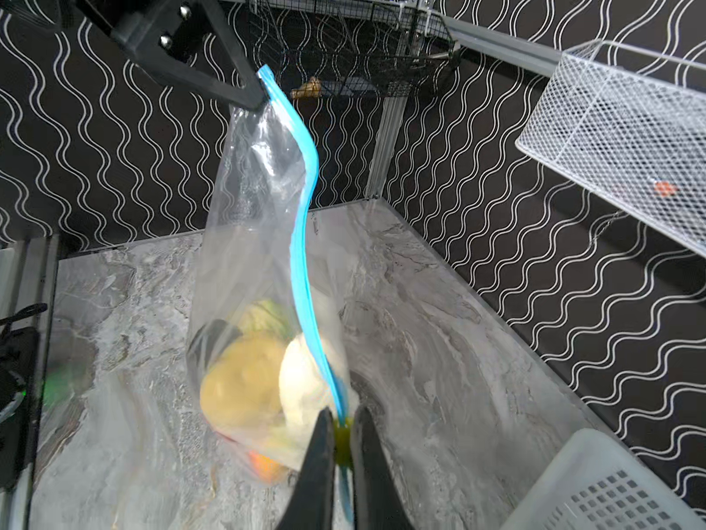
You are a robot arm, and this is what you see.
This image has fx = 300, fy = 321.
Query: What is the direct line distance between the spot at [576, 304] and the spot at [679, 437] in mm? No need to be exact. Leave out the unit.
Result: 204
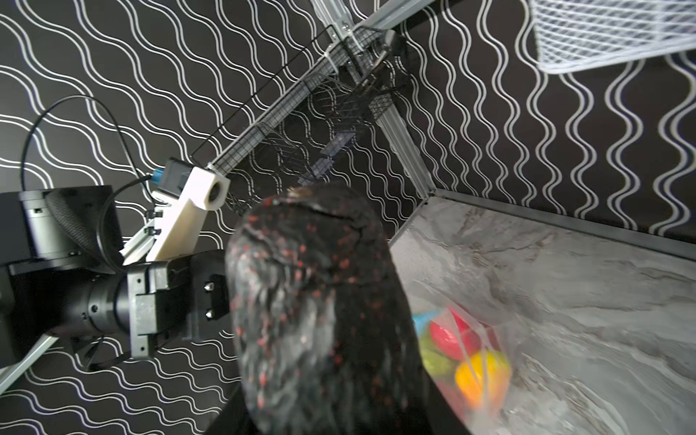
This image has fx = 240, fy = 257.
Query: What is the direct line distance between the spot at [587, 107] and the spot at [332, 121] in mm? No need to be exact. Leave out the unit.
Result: 411
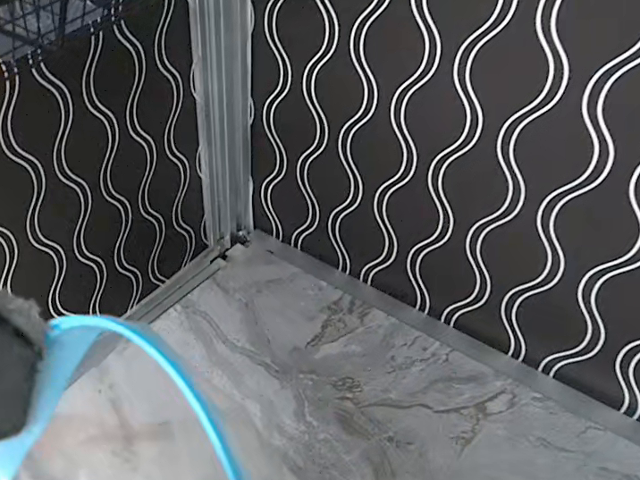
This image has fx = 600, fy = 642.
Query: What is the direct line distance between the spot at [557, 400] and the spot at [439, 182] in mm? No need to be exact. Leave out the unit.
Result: 180
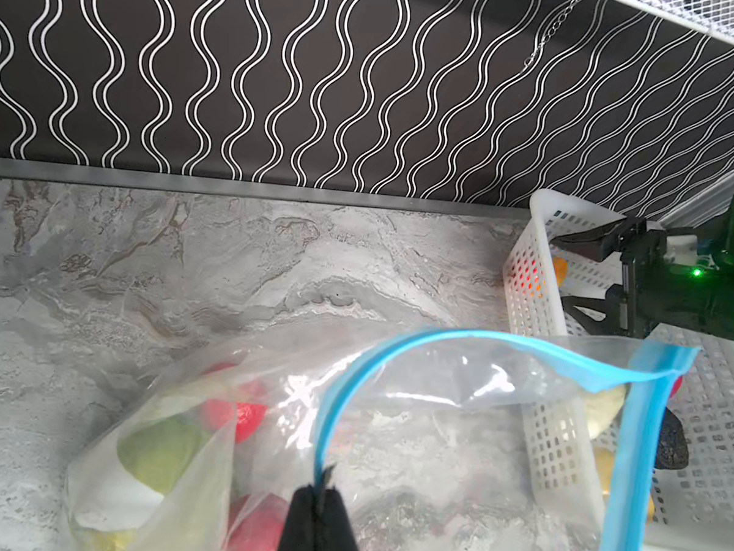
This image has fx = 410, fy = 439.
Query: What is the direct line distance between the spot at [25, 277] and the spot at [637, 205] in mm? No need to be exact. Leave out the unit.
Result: 911
